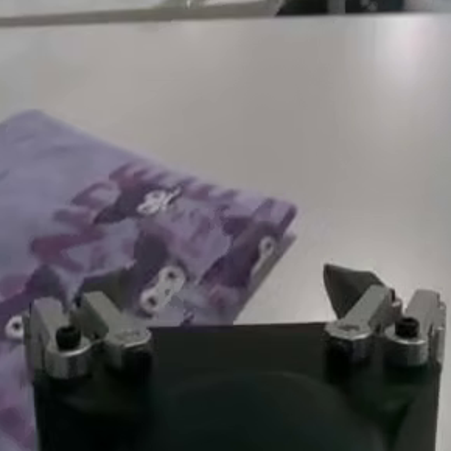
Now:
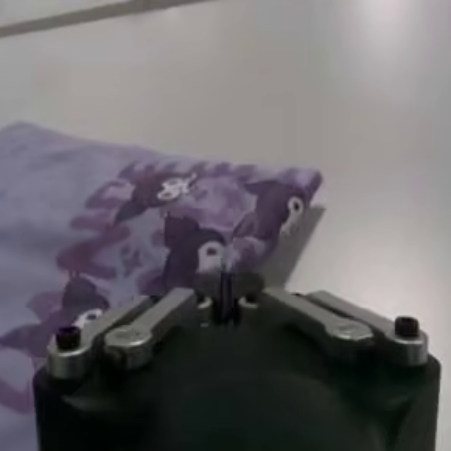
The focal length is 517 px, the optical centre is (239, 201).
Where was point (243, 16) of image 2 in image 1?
[256, 39]
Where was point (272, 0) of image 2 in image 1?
[291, 27]
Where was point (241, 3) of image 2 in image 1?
[260, 26]
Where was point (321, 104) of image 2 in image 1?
[314, 133]
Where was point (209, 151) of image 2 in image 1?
[200, 168]
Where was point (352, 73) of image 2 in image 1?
[348, 108]
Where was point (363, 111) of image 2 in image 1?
[352, 144]
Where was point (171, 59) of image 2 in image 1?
[183, 71]
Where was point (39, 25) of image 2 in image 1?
[62, 20]
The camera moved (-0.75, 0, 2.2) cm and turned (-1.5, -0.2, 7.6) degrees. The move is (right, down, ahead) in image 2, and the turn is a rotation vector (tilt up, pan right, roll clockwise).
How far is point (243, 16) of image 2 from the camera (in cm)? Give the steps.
Same point in image 1: (256, 39)
Lens distortion: small
Without the rotation = (256, 39) rotated by (1.5, 0.2, -7.6) degrees = (235, 23)
Parallax in x = 235 - 243 = -8 px, too small to triangulate
Depth ≈ 53.0 cm
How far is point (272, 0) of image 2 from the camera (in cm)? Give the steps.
Same point in image 1: (291, 27)
Lens distortion: small
Without the rotation = (291, 27) rotated by (1.5, 0.2, -7.6) degrees = (269, 6)
Parallax in y = 6 - 0 = 6 px, too small to triangulate
Depth ≈ 54.5 cm
